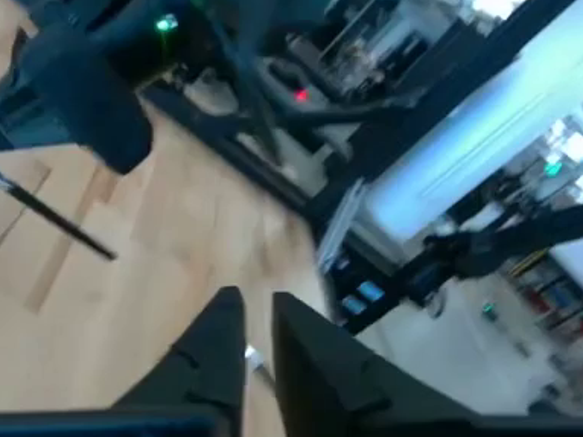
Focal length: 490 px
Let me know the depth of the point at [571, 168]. About 193.2 inches from the camera.
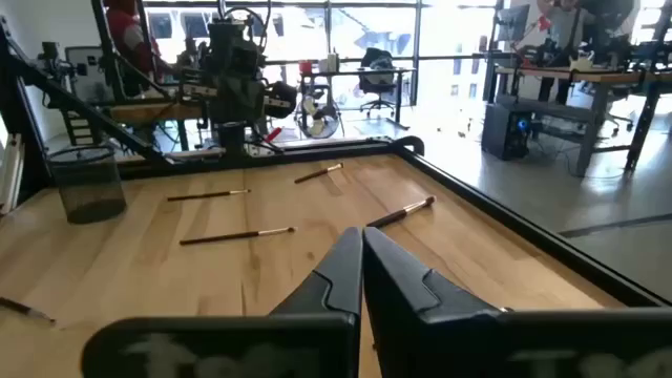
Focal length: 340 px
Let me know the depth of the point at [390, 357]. About 3.1 inches from the camera.
